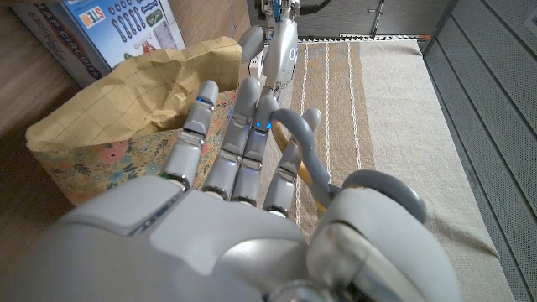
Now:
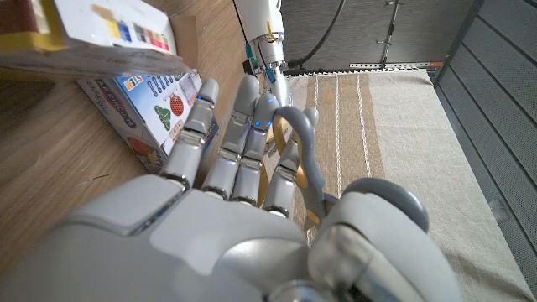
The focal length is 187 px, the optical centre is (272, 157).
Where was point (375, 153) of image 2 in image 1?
[364, 125]
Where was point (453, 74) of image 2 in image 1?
[440, 48]
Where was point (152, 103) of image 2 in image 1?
[120, 49]
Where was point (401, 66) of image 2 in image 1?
[392, 36]
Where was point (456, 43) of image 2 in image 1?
[446, 15]
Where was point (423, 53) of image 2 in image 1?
[413, 25]
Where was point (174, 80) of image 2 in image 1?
[147, 26]
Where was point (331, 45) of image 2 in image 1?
[321, 12]
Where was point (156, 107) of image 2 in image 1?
[126, 55]
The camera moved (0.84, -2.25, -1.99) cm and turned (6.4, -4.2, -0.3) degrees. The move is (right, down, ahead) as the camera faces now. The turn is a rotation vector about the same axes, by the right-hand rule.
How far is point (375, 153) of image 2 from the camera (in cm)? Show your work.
In image 1: (364, 125)
Lens distortion: small
Corrected for the turn = (364, 125) rotated by (-6.4, 4.2, 0.3) degrees = (380, 146)
Shift in y = 146 - 153 = -7 px, too small to triangulate
Depth ~ 74.4 cm
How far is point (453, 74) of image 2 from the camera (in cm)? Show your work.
In image 1: (440, 48)
Lens distortion: small, but non-square pixels can throw off triangulation
Depth ~ 172.2 cm
